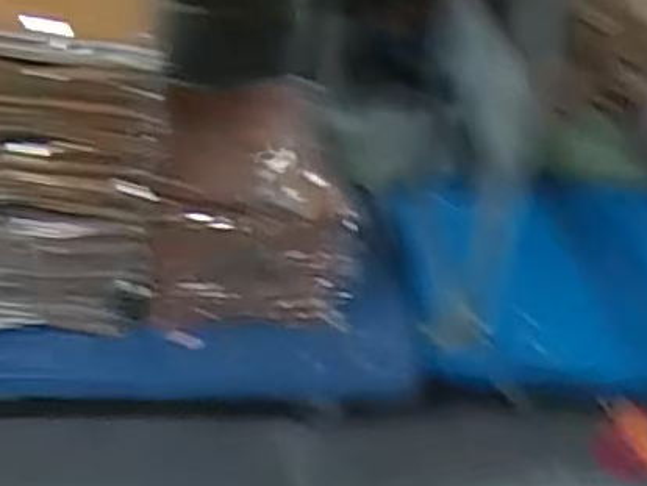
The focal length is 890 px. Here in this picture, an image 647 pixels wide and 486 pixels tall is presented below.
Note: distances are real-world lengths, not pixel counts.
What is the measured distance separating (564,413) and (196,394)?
2.073ft

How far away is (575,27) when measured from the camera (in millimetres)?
1745

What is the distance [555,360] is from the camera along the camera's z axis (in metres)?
1.509

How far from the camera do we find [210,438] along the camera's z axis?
1448 millimetres

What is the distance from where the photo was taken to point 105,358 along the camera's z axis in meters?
1.320

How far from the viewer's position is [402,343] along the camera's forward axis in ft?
4.709

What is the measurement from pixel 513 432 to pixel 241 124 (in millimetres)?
676

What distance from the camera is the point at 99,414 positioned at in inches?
57.45

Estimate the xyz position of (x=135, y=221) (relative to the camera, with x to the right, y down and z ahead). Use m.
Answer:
(-0.261, -0.030, 1.217)

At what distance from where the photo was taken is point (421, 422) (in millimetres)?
1499

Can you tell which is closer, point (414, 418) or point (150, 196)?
point (150, 196)

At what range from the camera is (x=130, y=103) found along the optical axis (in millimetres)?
1111

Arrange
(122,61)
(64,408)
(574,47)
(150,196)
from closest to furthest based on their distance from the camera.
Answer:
1. (122,61)
2. (150,196)
3. (64,408)
4. (574,47)

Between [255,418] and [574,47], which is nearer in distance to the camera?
[255,418]

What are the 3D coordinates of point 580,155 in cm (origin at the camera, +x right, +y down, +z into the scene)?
(54.9, -18.9, 196.9)

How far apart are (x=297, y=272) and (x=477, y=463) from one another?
1.372ft

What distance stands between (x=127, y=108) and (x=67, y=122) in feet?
0.255

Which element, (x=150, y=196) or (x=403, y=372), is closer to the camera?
(x=150, y=196)

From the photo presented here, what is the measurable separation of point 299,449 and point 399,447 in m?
0.161

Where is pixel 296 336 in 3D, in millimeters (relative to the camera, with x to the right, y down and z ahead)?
(-45, 150, 1430)

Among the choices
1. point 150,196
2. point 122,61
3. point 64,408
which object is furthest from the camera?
point 64,408

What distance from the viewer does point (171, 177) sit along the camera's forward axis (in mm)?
1241

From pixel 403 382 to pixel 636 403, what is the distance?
1.557 feet
